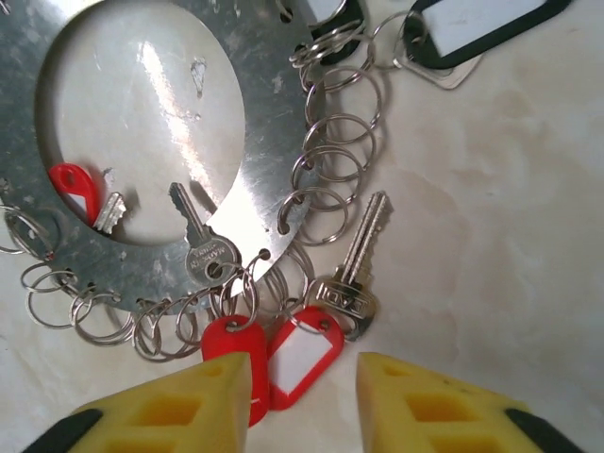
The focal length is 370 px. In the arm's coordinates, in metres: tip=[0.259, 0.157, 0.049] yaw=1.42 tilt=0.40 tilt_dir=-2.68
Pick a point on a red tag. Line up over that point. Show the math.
Red tag: pixel (70, 178)
Going straight down, the gripper lands at: (329, 317)
Offset right in the image ≈ -0.103 m
Offset up in the image ≈ 0.049 m
Image right, in the arm's axes = (cos(yaw), sin(yaw)) = (cos(1.42), sin(1.42)) = (0.150, 0.989)
Image up, in the arm's axes = (-sin(yaw), cos(yaw)) = (-0.989, 0.150)
Move = offset right × image right + offset up × image up = -0.103 × (0.150, 0.989) + 0.049 × (-0.989, 0.150) = (-0.064, -0.095) m
New position = tip + move = (0.259, 0.157) + (-0.064, -0.095) = (0.195, 0.062) m
Distance to move = √((-0.064)² + (-0.095)²) = 0.115 m
Already lined up (within 0.02 m)? 0.115 ≥ 0.02, so no
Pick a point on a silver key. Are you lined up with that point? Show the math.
Silver key: pixel (212, 250)
Going straight down, the gripper lands at: (329, 317)
Offset right in the image ≈ -0.041 m
Offset up in the image ≈ 0.023 m
Image right, in the arm's axes = (cos(yaw), sin(yaw)) = (cos(1.42), sin(1.42)) = (0.150, 0.989)
Image up, in the arm's axes = (-sin(yaw), cos(yaw)) = (-0.989, 0.150)
Move = offset right × image right + offset up × image up = -0.041 × (0.150, 0.989) + 0.023 × (-0.989, 0.150) = (-0.029, -0.037) m
New position = tip + move = (0.259, 0.157) + (-0.029, -0.037) = (0.230, 0.120) m
Distance to move = √((-0.029)² + (-0.037)²) = 0.047 m
Lined up (within 0.02 m)? 0.047 ≥ 0.02, so no
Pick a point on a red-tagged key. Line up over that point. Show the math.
Red-tagged key: pixel (300, 354)
Going straight down, the gripper lands at: (329, 317)
Offset right in the image ≈ -0.011 m
Offset up in the image ≈ -0.015 m
Image right, in the arm's axes = (cos(yaw), sin(yaw)) = (cos(1.42), sin(1.42)) = (0.150, 0.989)
Image up, in the arm's axes = (-sin(yaw), cos(yaw)) = (-0.989, 0.150)
Move = offset right × image right + offset up × image up = -0.011 × (0.150, 0.989) + (-0.015) × (-0.989, 0.150) = (0.013, -0.013) m
New position = tip + move = (0.259, 0.157) + (0.013, -0.013) = (0.272, 0.144) m
Distance to move = √(0.013² + (-0.013)²) = 0.018 m
Already lined up (within 0.02 m)? 0.018 < 0.02, so yes
